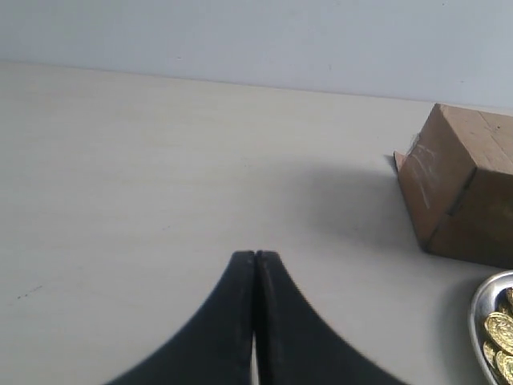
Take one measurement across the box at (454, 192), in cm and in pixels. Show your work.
Physical size ≈ 16.3 cm
Endpoints: (454, 107), (454, 258)
Apparent size = 258 - 107 = 151 px
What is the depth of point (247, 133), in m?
0.55
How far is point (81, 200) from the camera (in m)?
0.39
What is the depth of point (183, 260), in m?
0.35
